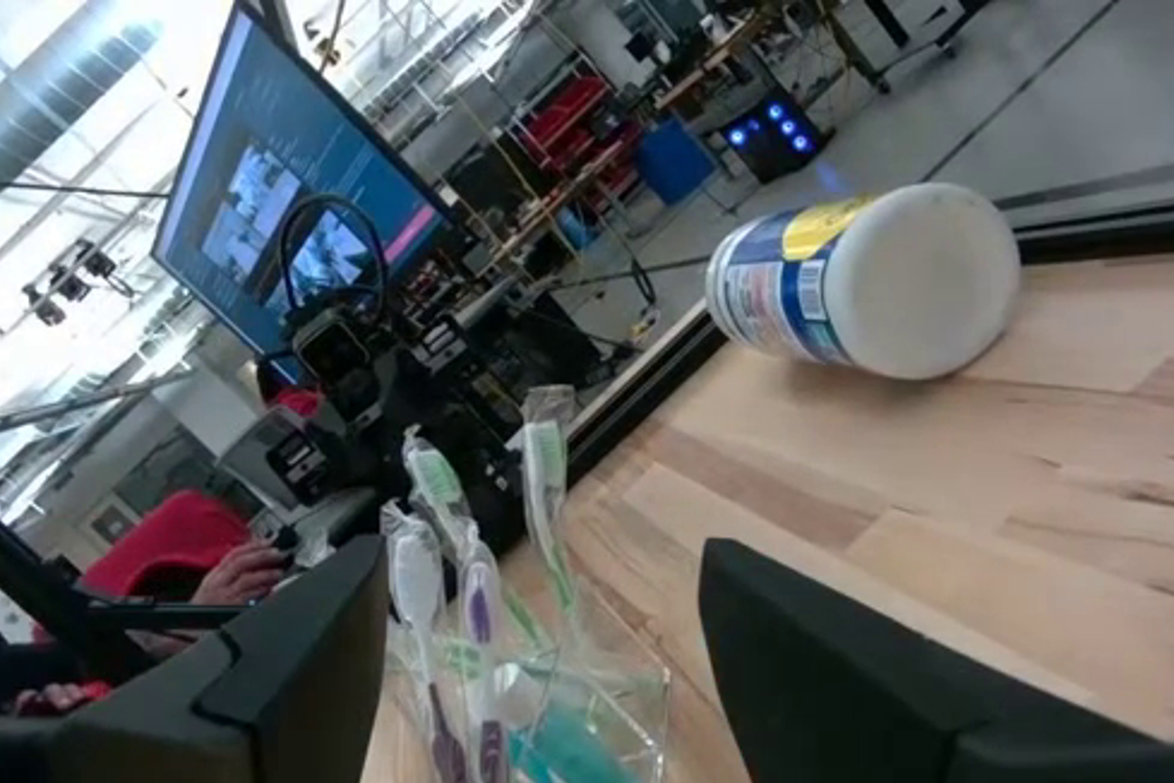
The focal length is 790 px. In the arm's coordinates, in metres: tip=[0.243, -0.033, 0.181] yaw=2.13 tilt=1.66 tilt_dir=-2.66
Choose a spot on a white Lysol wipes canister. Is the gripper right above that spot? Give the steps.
White Lysol wipes canister: pixel (867, 284)
Going straight down, the gripper lands: below the picture
Offset right in the picture ≈ 0.168 m
Offset up in the picture ≈ 0.334 m
Picture right, in the arm's axes = (cos(yaw), sin(yaw)) = (cos(2.13), sin(2.13)) = (-0.531, 0.848)
Picture up, in the arm's axes = (-sin(yaw), cos(yaw)) = (-0.848, -0.531)
Move = offset right · picture right + offset up · picture up = 0.168 · (-0.531, 0.848) + 0.334 · (-0.848, -0.531) = (-0.372, -0.035) m
New position = tip + move = (0.243, -0.033) + (-0.372, -0.035) = (-0.129, -0.068) m
Length of the move = √((-0.372)² + (-0.035)²) = 0.374 m
Lined up (within 0.02 m)? 0.374 ≥ 0.02, so no
